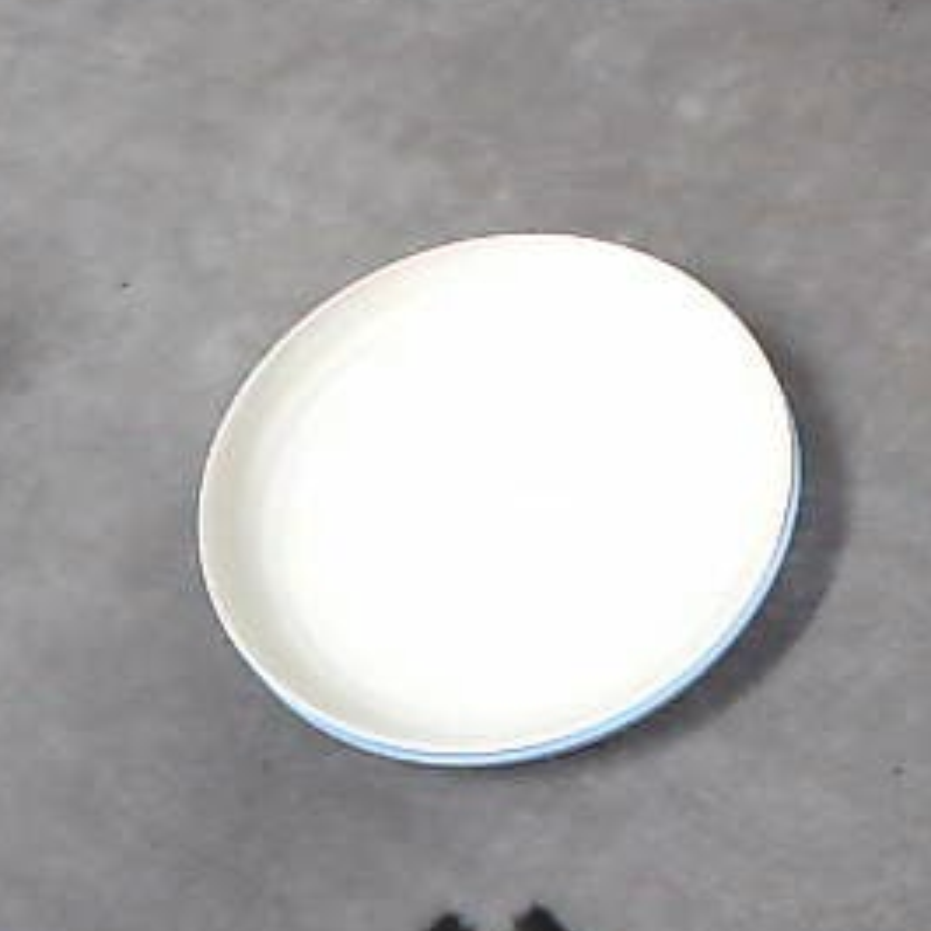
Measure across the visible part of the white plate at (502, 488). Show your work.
True size ≈ 20.0 cm
Opposite edges: (229, 635), (767, 366)
Size in the image = √((767 − 229)² + (635 − 366)²) = 602 px
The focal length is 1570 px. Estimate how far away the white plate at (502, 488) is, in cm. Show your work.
Distance from the camera = focal length × true size ÷ size in the image = 1570 × 20.0 ÷ 602 = 52.2 cm
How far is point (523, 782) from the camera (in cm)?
49.4
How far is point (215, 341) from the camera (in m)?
0.63
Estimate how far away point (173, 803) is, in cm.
52.4
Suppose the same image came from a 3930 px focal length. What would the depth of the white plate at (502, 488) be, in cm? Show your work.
Distance from the camera = focal length × true size ÷ size in the image = 3930 × 20.0 ÷ 602 = 130.6 cm
